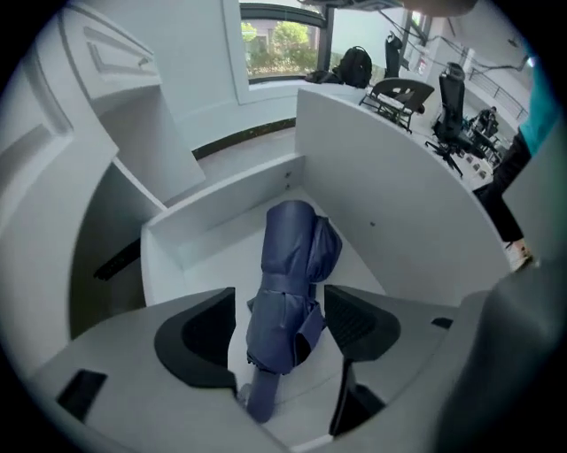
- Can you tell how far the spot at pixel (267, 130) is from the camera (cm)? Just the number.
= 102.3
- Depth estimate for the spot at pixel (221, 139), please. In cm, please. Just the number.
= 91.2
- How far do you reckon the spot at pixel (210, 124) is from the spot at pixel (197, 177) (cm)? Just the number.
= 43.4
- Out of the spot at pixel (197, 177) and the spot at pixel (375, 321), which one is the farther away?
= spot at pixel (197, 177)
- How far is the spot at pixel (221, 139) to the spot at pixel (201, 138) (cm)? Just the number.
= 15.5
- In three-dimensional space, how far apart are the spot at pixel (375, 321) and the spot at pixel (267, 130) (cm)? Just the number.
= 133.2
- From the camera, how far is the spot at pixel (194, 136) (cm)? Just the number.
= 78.8
